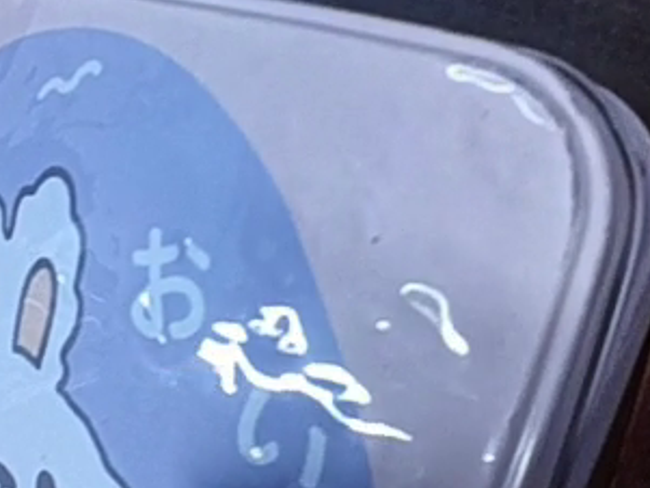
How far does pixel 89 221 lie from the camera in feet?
0.393

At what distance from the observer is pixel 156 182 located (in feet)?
0.364

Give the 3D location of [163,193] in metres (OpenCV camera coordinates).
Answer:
(-0.025, -0.008, 0.110)

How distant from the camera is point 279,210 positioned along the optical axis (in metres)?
0.098

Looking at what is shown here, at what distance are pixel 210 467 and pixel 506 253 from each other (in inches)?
2.13

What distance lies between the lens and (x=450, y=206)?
84 millimetres

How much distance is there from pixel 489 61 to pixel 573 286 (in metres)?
0.029

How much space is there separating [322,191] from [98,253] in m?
0.045

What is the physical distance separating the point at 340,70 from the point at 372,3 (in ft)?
0.299

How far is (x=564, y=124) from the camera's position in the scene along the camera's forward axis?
7.8 centimetres

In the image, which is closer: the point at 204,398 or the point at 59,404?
the point at 204,398

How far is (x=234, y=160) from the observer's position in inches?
4.04

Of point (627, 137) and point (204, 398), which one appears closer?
point (627, 137)

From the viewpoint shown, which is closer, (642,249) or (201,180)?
(642,249)

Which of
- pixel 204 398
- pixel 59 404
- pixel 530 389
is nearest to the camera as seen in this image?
pixel 530 389

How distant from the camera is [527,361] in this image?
3.05 inches

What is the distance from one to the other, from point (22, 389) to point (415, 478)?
0.083m

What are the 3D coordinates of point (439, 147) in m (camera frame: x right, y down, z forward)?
(0.014, -0.011, 0.086)

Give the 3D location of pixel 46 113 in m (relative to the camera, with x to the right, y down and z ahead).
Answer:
(-0.052, -0.024, 0.129)

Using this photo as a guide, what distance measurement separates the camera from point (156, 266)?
11.0cm

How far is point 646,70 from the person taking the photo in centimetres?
13.7

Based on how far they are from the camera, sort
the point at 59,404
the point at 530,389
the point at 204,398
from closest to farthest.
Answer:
the point at 530,389 → the point at 204,398 → the point at 59,404
